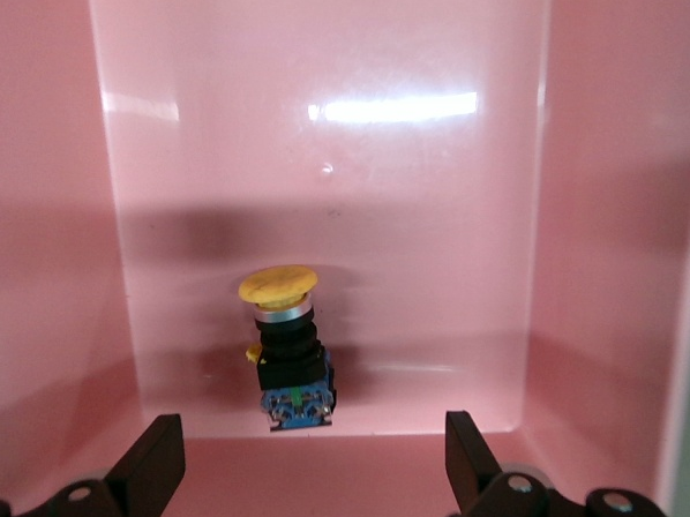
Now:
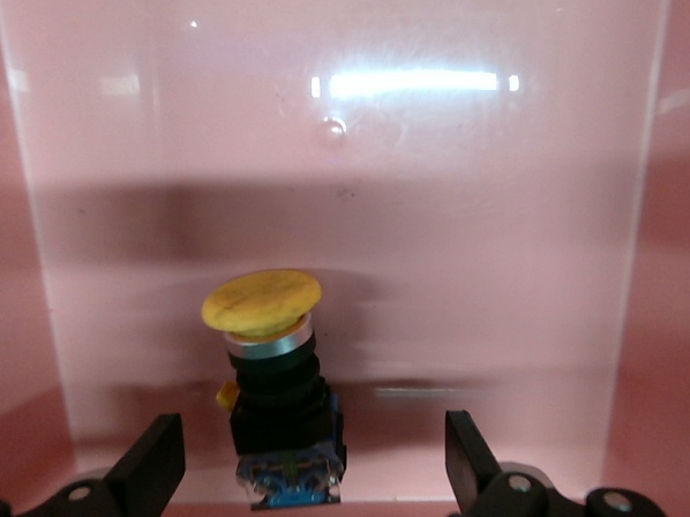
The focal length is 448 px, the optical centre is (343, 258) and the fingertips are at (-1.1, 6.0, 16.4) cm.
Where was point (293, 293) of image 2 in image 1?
[299, 279]
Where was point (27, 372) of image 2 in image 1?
[112, 341]
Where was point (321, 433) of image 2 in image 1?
[318, 374]
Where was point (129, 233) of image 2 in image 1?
[185, 242]
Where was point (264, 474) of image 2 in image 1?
[279, 405]
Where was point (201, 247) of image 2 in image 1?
[235, 251]
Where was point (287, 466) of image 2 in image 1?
[295, 399]
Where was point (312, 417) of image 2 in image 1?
[311, 363]
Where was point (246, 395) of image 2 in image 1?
[267, 349]
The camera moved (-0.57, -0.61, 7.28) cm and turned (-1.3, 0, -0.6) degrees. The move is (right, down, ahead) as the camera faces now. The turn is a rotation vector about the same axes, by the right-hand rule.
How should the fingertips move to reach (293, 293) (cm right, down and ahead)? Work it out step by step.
Match in image 1: (299, 279)
Lens distortion: small
Corrected for the turn = (299, 279) rotated by (1.3, 0, 0.6) degrees = (299, 268)
Shift in y = 268 - 293 = -25 px
Pixels from centre = 268 - 258 = 10 px
Depth = (focal length * move down - pixels from centre * move ahead) / shift = (448 * (-0.61) - 10 * 7.28) / (-25) = (-273.28 - 72.8) / (-25) = -346.08 / (-25) = 13.8 cm
Right of the camera = (x - centre x) * depth / focal length = (293 - 343) * 13.8 / 448 = -1.5 cm
Down from the camera = (y - centre y) * depth / focal length = (293 - 258) * 13.8 / 448 = 1.1 cm
Offset = (right, down, depth) - fingertips = (-1.5, 1.1, 13.8) - (-1.1, 6.0, 16.4) = (-0.4, -4.9, -2.6) cm
Between the fingers? no
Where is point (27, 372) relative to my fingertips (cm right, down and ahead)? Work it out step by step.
Match in image 1: (112, 341)
Lens distortion: small
Corrected for the turn = (112, 341) rotated by (1.3, 0, 0.6) degrees = (112, 328)
Shift in x = 112 - 27 = 85 px
Pixels from centre = 112 - 343 = -231 px
Depth = (focal length * move right - pixels from centre * move ahead) / shift = (448 * (-0.57) - (-231) * 7.28) / 85 = (-255.36 - (-1681.68)) / 85 = 1426.32 / 85 = 16.8 cm
Right of the camera ≈ -12.1 cm
Down from the camera ≈ 4.3 cm
Offset = (right, down, depth) - fingertips = (-12.1, 4.3, 16.8) - (-1.1, 6.0, 16.4) = (-11.0, -1.7, 0.4) cm
Between the fingers? no
